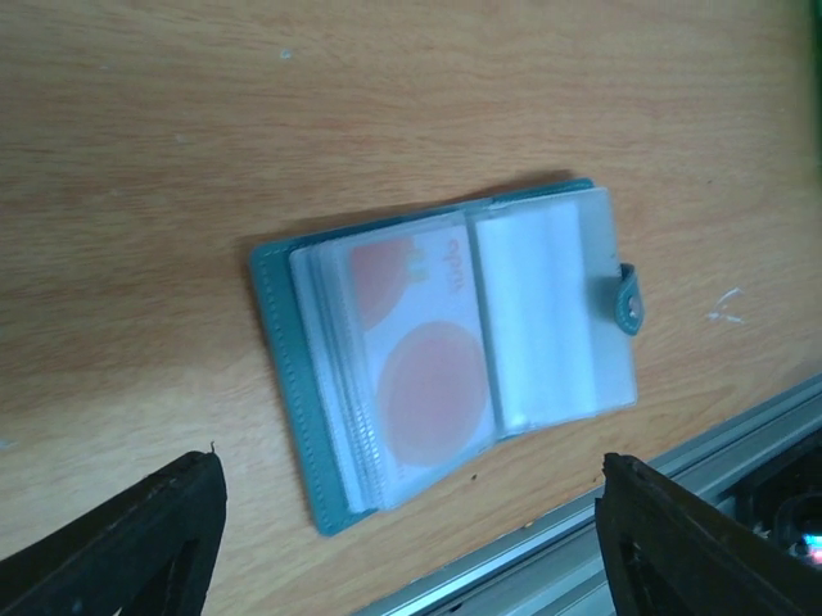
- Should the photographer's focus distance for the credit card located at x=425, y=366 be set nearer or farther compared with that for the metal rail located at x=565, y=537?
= nearer
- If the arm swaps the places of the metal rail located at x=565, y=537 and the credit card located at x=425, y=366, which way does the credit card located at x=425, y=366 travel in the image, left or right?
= right
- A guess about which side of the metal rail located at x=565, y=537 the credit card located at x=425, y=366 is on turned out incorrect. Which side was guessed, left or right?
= right
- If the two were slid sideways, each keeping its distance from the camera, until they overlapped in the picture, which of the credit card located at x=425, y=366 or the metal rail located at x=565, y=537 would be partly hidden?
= the metal rail
